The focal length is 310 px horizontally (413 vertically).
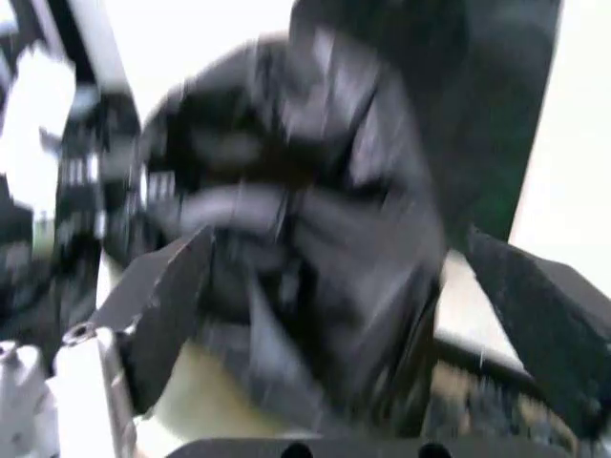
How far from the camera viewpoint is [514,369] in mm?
487

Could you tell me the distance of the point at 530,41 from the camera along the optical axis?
1.022 feet

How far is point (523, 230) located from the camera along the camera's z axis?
1.315ft

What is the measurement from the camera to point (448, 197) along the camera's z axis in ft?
1.319

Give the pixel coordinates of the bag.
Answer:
[305, 211]

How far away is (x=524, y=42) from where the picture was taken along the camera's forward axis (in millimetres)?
313

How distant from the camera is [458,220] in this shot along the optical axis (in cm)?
40.4

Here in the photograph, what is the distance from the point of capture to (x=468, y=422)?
48.2cm

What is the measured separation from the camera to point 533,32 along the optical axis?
30.8 centimetres
